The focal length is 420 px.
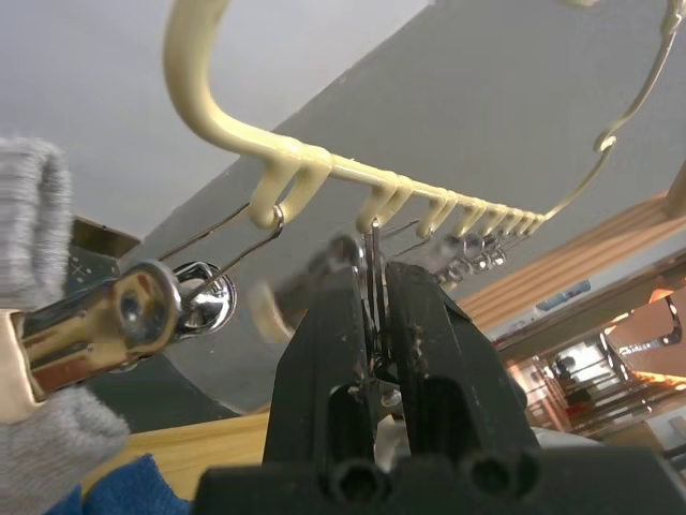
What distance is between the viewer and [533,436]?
0.061 metres

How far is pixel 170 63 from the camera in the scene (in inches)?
3.99

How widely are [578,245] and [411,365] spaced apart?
1.558ft

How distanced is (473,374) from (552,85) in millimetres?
746

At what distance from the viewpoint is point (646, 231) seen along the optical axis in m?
0.445

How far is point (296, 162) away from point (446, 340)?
56 mm

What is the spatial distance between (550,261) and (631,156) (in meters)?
0.187

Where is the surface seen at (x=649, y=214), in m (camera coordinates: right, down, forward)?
(0.334, -0.043, 0.453)

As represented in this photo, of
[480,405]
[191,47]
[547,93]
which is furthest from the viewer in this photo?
[547,93]

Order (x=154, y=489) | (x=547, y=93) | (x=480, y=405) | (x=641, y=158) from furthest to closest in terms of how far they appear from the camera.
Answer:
(x=547, y=93), (x=641, y=158), (x=154, y=489), (x=480, y=405)

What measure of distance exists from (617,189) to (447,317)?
0.546m

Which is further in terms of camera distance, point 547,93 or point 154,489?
point 547,93

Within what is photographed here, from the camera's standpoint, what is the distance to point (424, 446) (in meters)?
0.068

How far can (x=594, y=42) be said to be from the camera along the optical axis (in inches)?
25.56

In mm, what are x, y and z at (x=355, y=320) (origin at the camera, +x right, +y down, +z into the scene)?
(2, 12, 78)

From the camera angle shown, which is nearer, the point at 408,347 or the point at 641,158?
the point at 408,347

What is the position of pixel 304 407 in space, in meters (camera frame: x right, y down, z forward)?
(-0.006, 0.024, 0.065)

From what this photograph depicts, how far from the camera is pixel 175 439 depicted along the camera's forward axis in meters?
0.310

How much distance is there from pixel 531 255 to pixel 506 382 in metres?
0.476

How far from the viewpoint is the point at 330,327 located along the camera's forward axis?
7.6 centimetres

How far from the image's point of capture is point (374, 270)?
10.2cm

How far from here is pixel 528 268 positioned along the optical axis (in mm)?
487

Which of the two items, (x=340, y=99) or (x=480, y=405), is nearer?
(x=480, y=405)
